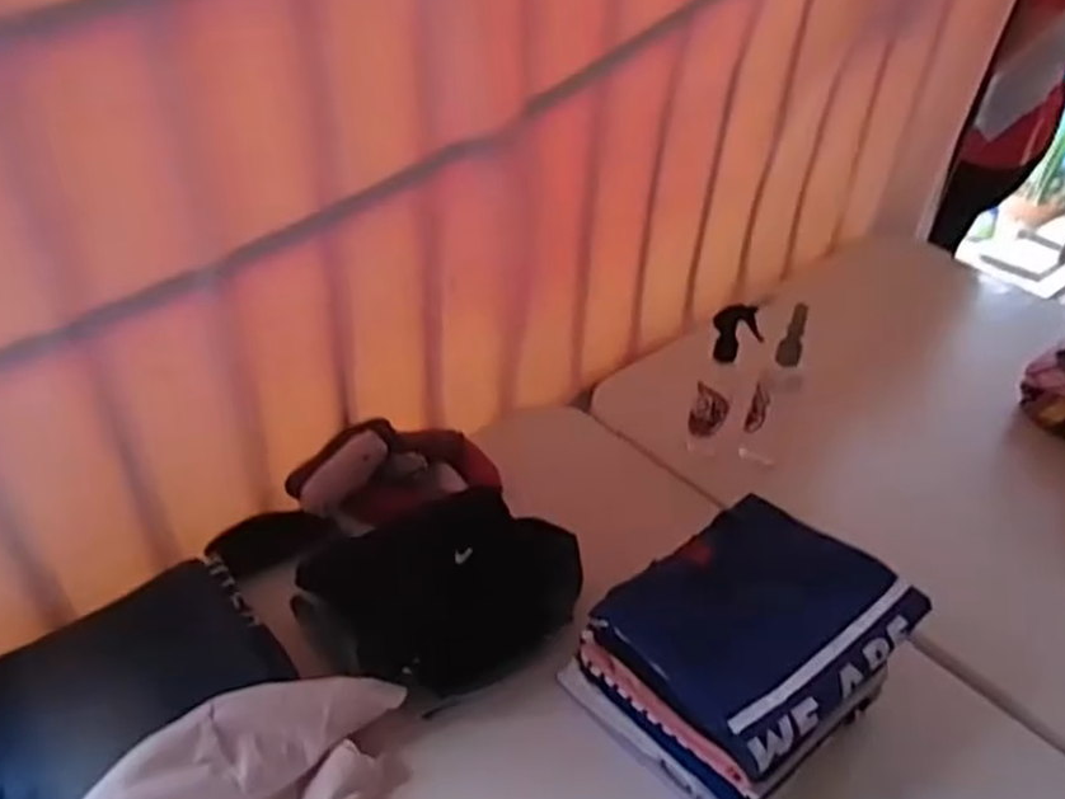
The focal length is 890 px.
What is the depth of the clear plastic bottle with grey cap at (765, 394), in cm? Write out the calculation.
Endpoints: (805, 302), (751, 463)
True size ≈ 19.7 cm
Apparent size = √((805 − 751)² + (463 − 302)²) = 170 px
Depth = focal length × true size / apparent size = 890 × 19.7 / 170 = 103.1 cm
